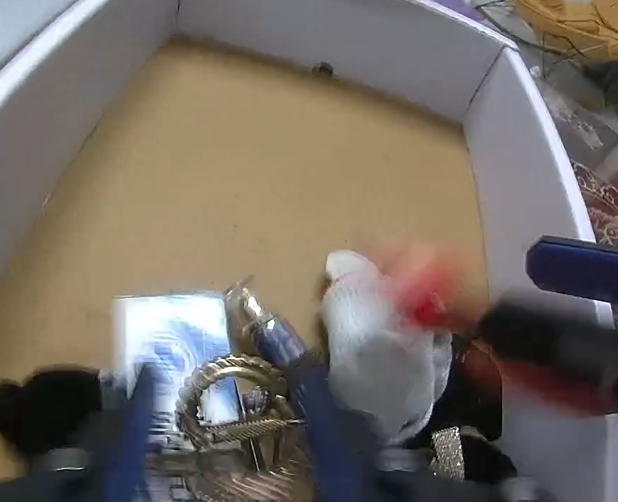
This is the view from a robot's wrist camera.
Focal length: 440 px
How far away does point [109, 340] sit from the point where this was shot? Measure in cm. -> 21.9 centimeters
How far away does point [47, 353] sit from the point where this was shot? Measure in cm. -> 20.2 centimeters
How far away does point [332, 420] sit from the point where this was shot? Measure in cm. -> 10.0 centimeters
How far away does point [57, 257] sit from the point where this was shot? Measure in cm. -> 23.4 centimeters
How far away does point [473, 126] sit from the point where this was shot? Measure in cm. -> 40.8 centimeters
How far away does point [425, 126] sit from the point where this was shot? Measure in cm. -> 41.2 centimeters
